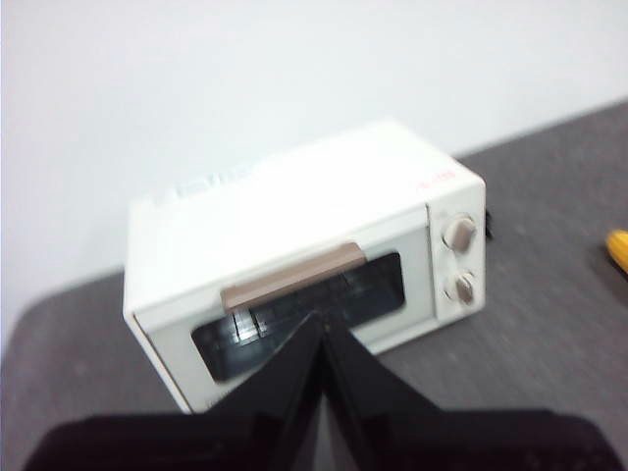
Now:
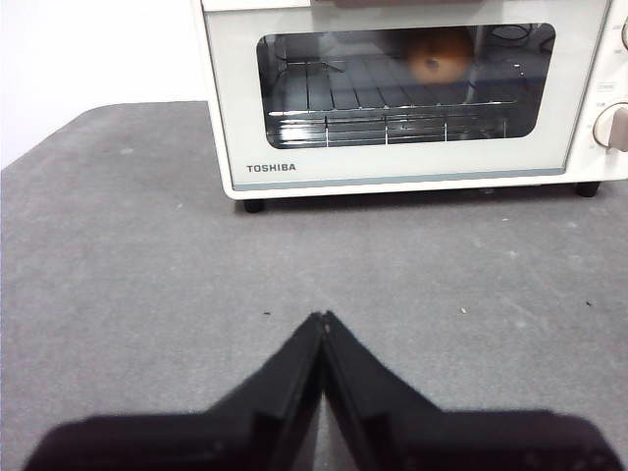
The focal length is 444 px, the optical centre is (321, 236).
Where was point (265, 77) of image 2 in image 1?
[202, 344]
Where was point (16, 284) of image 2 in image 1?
out of view
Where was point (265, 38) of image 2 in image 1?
[196, 327]
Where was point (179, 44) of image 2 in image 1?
[90, 235]
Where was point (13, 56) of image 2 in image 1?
out of view
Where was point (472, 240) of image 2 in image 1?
hidden
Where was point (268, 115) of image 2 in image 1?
[212, 365]
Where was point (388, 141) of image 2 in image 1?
hidden
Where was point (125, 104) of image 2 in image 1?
[54, 299]
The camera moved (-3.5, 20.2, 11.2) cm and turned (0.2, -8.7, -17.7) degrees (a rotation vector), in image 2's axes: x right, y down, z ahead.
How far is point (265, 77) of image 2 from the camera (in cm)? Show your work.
In image 1: (202, 344)
Lens distortion: small
Without the rotation = (202, 344) rotated by (-0.2, 8.7, 17.7) degrees = (245, 312)
Disparity in y = 312 − 77 = 235 px
Pixels from centre = 312 − 236 = 76 px
Depth = (focal length × move down − pixels from centre × move ahead) / disparity = (444 × 20.2 − 76 × 11.2) / 235 = (8968.8 − 851.2) / 235 = 8117.6 / 235 = 34.5 cm
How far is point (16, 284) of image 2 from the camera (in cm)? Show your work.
In image 1: out of view, so can't triangulate
Depth ≈ 34.4 cm
